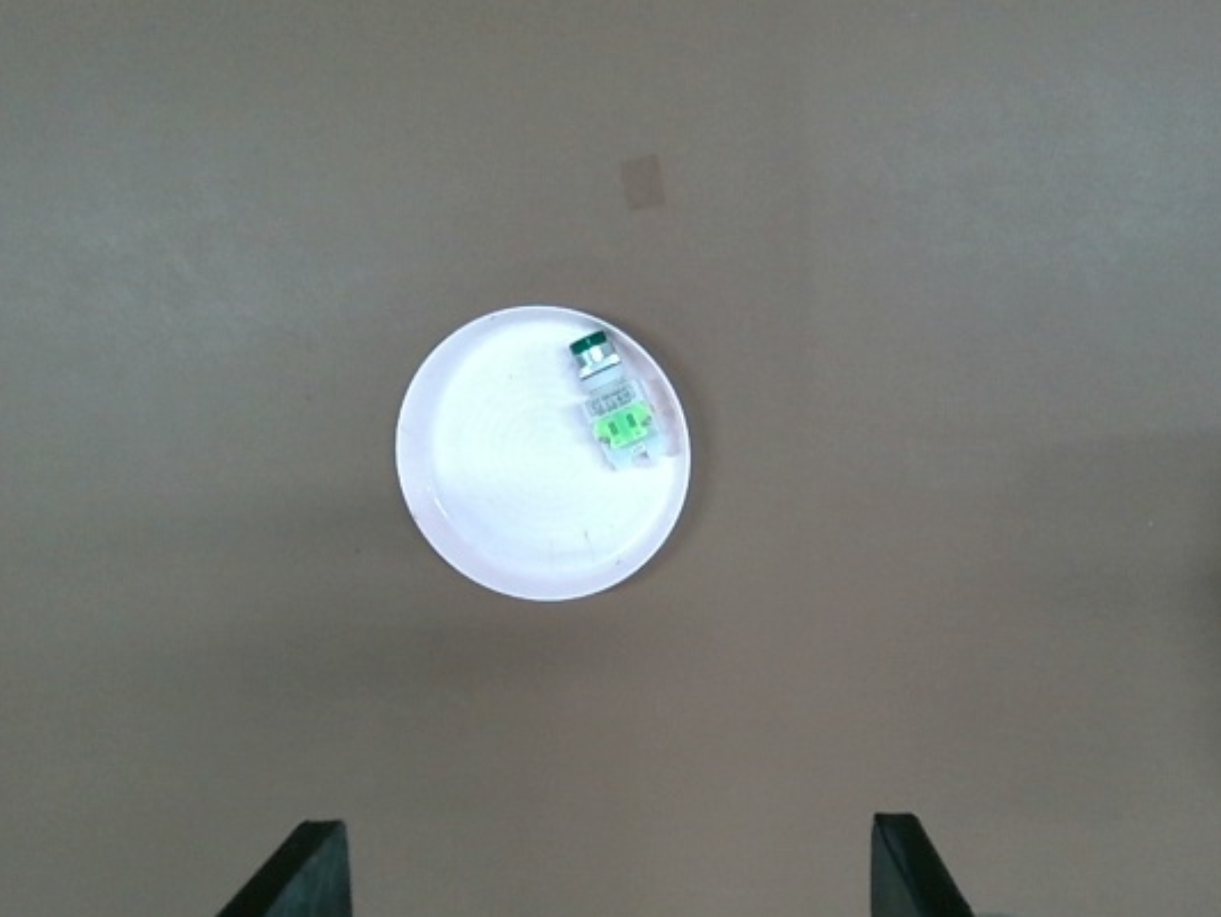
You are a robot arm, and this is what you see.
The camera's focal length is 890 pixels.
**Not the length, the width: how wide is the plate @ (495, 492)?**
Something like 19 centimeters.

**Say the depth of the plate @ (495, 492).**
Around 57 centimeters.

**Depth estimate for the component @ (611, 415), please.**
Its depth is about 53 centimeters.

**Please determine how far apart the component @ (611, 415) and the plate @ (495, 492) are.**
Around 10 centimeters, point to point.

